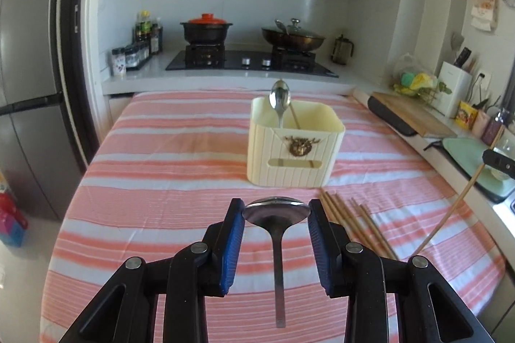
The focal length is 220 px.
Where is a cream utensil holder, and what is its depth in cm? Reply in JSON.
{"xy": [289, 156], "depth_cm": 37.5}
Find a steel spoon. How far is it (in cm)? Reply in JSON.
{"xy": [275, 215], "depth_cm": 12.0}
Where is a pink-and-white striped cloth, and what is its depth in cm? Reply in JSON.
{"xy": [164, 176], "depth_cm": 38.9}
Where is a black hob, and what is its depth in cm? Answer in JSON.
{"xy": [283, 61], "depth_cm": 100.2}
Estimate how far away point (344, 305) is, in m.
0.233
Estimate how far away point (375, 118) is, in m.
0.781
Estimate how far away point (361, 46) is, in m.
1.144
